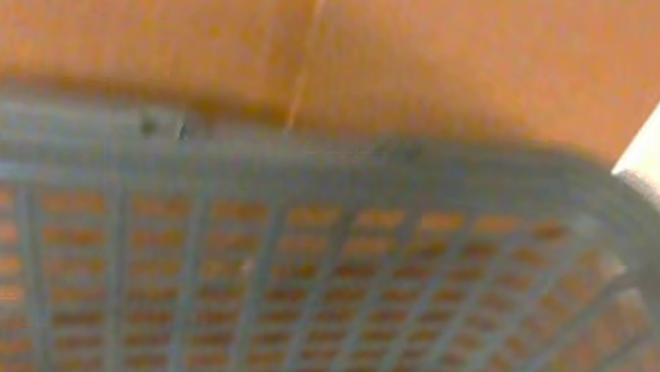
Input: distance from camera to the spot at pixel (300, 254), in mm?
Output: 341 mm from the camera.
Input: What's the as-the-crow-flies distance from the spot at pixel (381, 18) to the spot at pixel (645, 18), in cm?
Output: Roughly 25.3 cm.
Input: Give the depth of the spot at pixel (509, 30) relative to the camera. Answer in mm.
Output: Looks like 480 mm.
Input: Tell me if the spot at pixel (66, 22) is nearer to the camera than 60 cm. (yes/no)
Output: yes
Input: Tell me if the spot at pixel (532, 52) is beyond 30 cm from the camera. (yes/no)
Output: yes
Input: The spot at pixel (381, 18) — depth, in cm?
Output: 43.1 cm or so.
